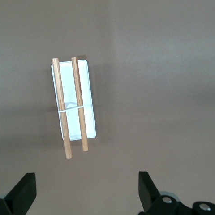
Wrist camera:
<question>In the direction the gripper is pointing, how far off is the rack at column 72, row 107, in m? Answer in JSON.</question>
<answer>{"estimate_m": 0.353}</answer>
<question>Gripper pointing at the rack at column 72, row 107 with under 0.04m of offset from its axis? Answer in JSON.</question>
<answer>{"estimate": false}</answer>
